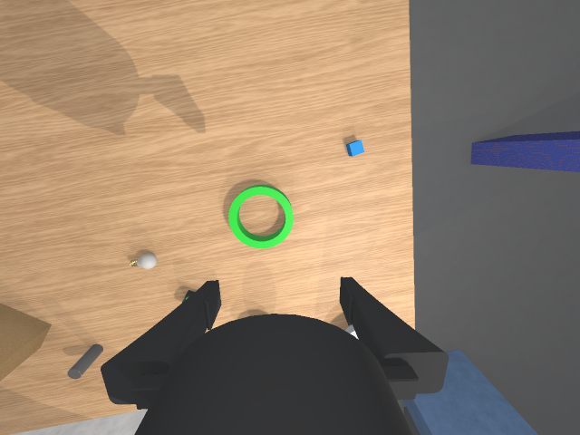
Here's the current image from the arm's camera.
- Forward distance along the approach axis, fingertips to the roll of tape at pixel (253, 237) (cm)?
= 23.1
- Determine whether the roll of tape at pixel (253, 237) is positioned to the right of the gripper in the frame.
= No
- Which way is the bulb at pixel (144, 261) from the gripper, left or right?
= left
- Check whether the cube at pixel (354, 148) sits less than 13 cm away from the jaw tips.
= No
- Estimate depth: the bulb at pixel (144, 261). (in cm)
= 36.6
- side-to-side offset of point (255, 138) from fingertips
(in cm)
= 4.1 to the left
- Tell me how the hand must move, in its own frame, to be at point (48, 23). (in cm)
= 29.8 to the left, 24.2 up, 23.3 forward
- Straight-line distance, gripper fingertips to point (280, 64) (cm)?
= 31.5
